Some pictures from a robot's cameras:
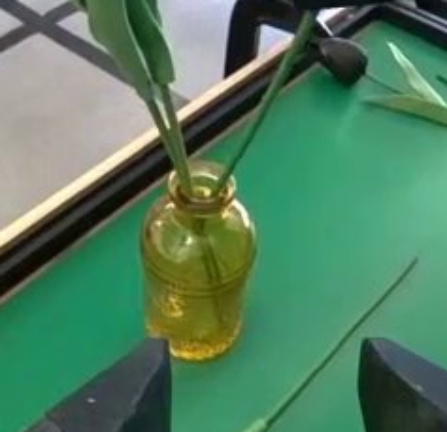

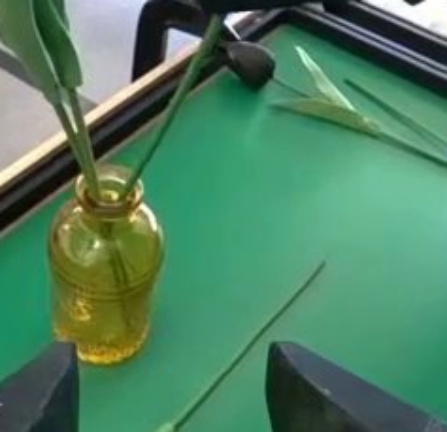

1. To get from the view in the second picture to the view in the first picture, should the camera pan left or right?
Left.
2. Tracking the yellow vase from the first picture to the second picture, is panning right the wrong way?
Yes.
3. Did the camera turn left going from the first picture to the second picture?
No.
